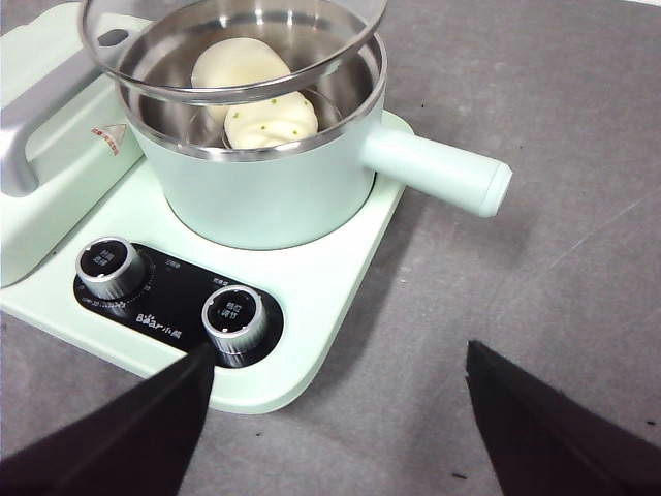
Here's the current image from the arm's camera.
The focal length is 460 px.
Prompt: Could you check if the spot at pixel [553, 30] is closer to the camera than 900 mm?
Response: Yes

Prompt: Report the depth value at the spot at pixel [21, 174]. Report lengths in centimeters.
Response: 27.5 cm

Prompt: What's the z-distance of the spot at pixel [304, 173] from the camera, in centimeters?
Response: 25.1 cm

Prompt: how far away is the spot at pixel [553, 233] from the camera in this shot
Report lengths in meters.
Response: 0.378 m

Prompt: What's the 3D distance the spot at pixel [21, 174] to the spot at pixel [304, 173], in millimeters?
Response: 169 mm

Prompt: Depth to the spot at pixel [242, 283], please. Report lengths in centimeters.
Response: 28.4 cm

